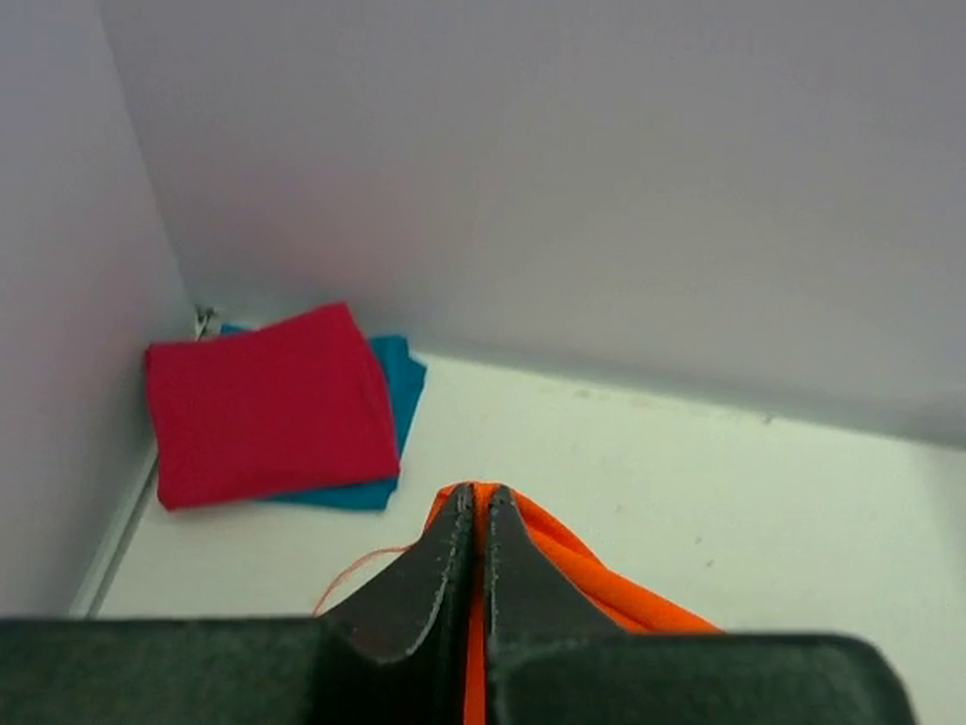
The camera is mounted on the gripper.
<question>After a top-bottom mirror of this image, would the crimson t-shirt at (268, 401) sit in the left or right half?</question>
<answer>Left</answer>
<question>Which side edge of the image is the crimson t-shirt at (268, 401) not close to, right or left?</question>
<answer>Right</answer>
